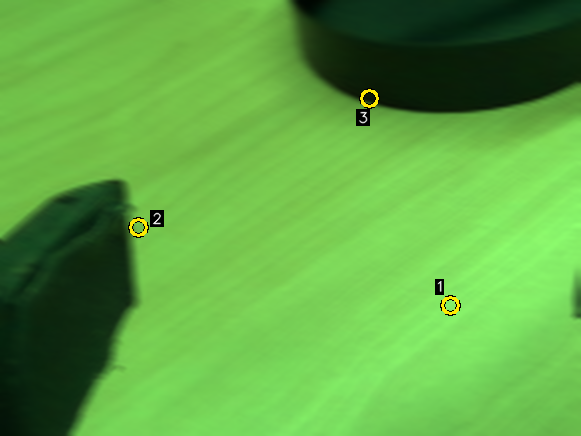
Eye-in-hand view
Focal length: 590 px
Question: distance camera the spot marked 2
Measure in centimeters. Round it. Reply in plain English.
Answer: Estimated at 22 cm.

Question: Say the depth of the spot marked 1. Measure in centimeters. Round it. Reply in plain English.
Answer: 17 cm or so.

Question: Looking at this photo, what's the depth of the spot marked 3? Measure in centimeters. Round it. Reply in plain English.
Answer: It's roughly 23 cm from the lens.

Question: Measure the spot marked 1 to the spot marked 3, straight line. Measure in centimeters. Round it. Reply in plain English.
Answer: I get 10 cm.

